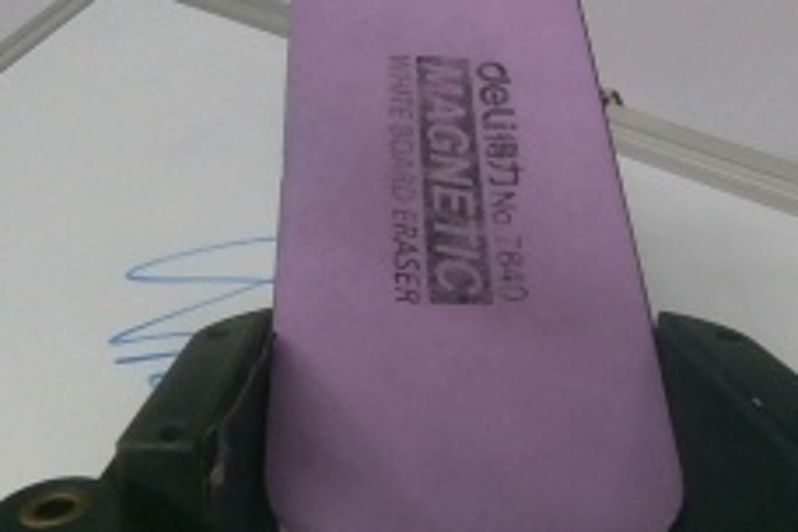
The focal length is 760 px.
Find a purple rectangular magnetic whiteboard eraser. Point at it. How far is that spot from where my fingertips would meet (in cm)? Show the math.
Where the fingertips would meet: at (447, 376), depth ≈ 11.2 cm
Purple rectangular magnetic whiteboard eraser: at (474, 453), depth ≈ 8.6 cm
Forward = object depth - fingertip depth = 8.6 - 11.2 = -2.6 cm
Right of the fingertips ≈ 0.1 cm
Down from the fingertips ≈ 0.7 cm
Total distance = √(forward² + right² + down²) = √((-2.6)² + 0.1² + 0.7²) = 2.7 cm
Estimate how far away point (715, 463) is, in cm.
8.1
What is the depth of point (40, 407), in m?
0.226
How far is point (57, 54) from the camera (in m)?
0.331
